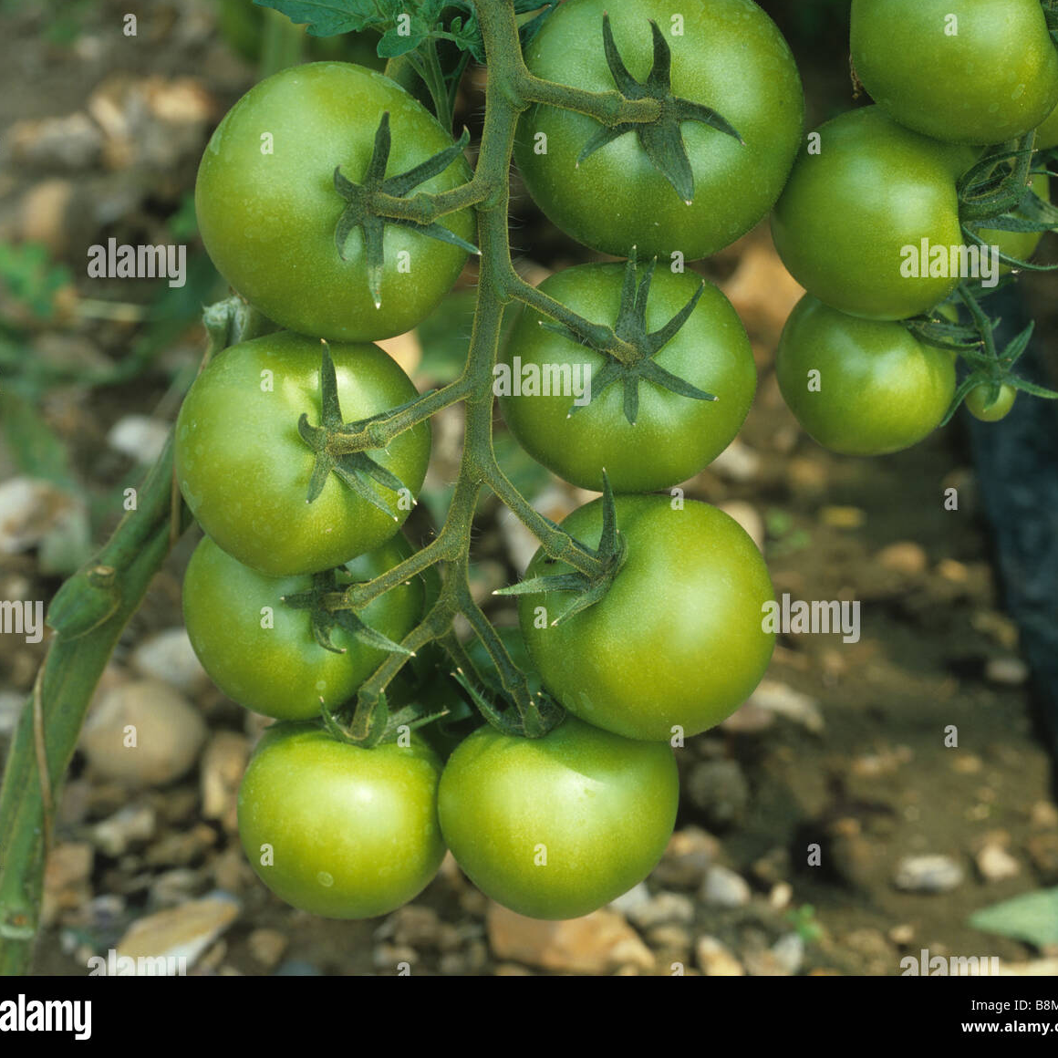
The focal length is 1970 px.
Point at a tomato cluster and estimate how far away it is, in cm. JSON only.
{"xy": [581, 430], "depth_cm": 47.1}
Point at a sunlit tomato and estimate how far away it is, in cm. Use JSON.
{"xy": [278, 463], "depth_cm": 46.1}
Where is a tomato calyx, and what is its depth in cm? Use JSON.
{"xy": [669, 119], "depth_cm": 45.1}
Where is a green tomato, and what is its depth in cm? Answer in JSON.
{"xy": [704, 76], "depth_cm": 46.0}
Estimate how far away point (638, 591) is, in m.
0.472
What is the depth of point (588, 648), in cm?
47.4
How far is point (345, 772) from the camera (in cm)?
49.7
